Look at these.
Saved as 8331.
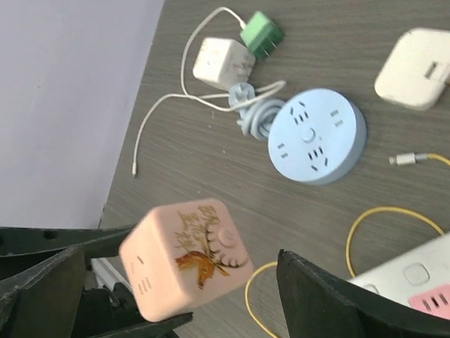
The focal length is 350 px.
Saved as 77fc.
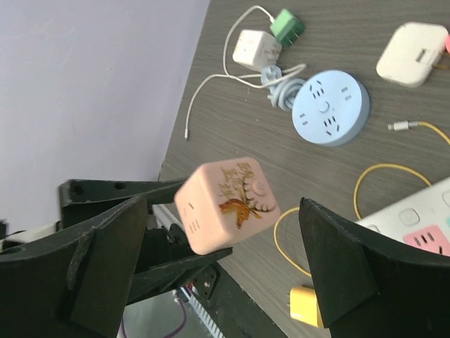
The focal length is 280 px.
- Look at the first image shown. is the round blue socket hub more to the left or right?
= right
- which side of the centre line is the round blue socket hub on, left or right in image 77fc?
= right
